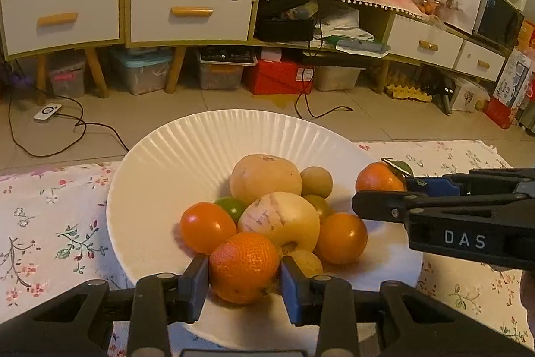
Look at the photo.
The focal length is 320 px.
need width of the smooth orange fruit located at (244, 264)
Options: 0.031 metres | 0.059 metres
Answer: 0.031 metres
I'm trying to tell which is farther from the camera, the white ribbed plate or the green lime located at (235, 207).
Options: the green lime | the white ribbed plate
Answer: the white ribbed plate
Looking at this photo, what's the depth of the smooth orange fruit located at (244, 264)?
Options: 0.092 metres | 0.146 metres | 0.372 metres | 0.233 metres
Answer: 0.146 metres
